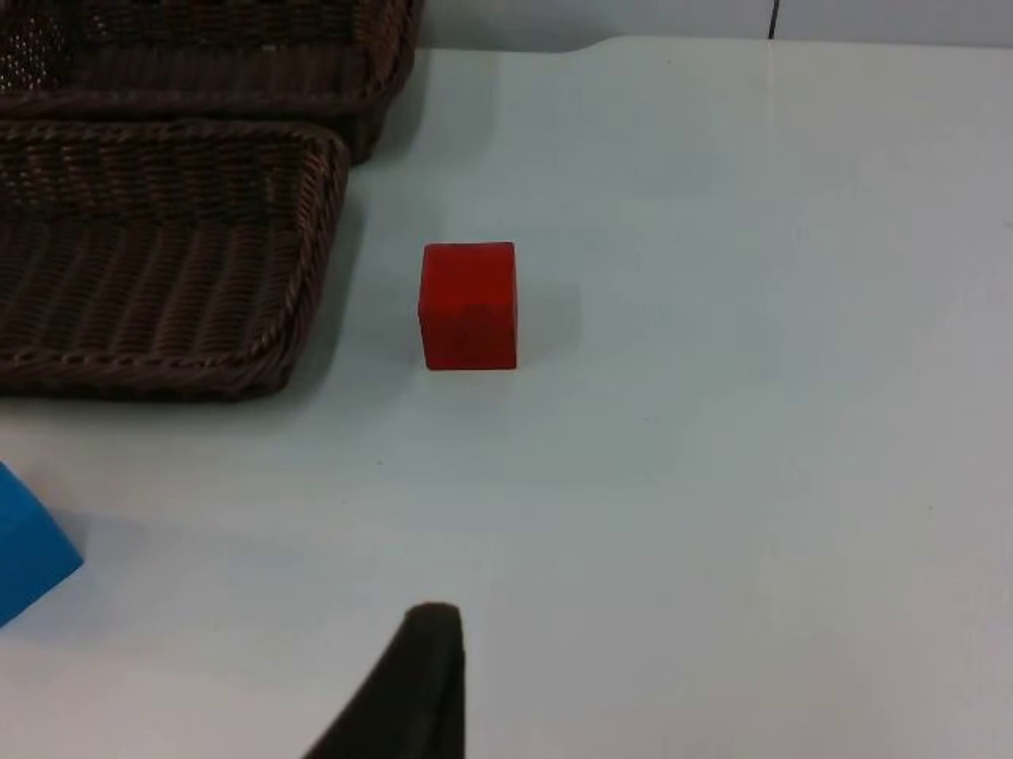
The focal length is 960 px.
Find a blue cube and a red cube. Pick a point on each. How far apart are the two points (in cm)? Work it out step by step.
Blue cube: pixel (40, 557), depth ≈ 42.9 cm
Red cube: pixel (469, 280), depth ≈ 49.3 cm
Gap across the image ≈ 22.8 cm
Depth gap = 49.3 - 42.9 = 6.4 cm
Total distance = √(gap across the image² + depth gap²) = √(22.8² + 6.4²) = 23.7 cm
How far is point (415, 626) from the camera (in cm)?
10.8
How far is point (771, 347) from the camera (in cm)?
52.2
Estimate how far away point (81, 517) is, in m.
0.468
